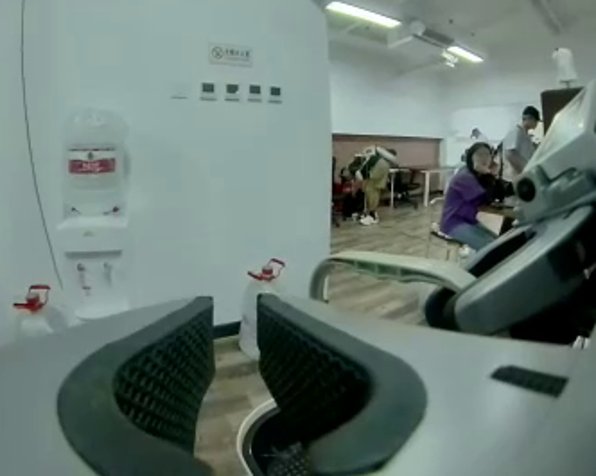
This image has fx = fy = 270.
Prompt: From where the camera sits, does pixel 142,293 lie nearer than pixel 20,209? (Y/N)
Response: N.

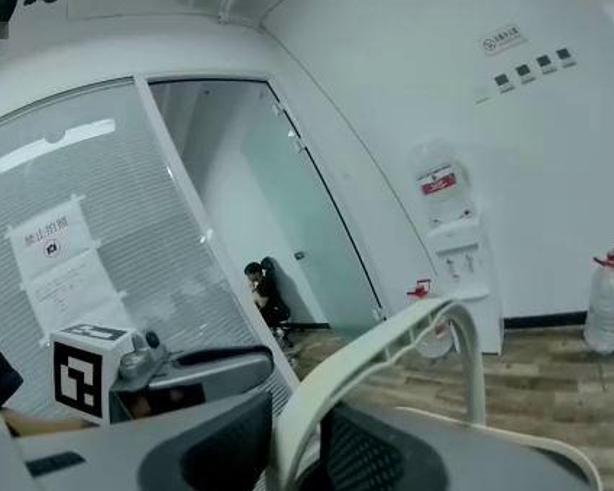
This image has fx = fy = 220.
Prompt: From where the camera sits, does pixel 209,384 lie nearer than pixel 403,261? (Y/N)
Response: Y.

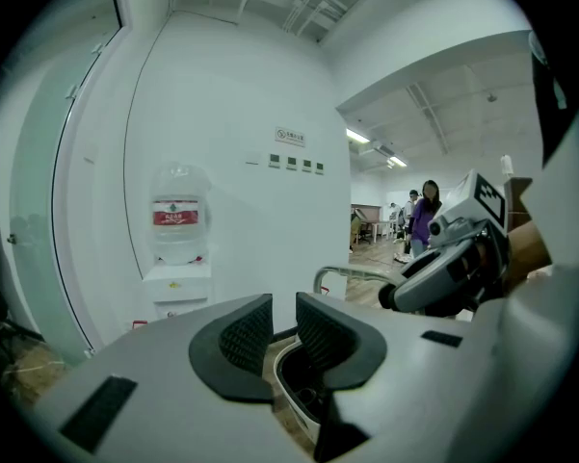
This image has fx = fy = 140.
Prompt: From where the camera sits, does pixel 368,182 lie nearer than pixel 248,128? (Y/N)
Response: N.

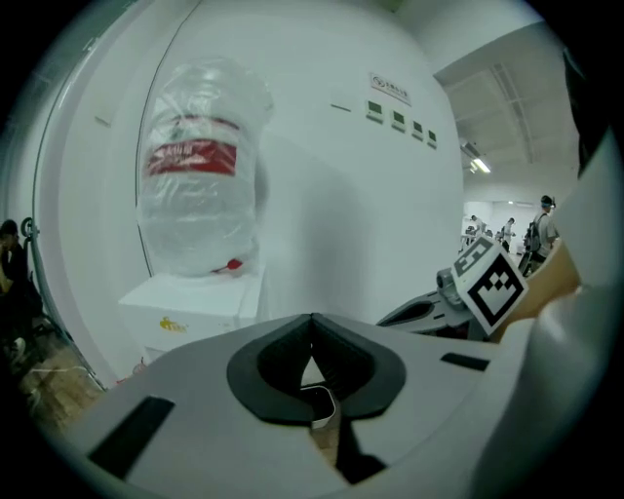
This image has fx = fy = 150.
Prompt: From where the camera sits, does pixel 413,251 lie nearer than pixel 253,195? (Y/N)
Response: N.

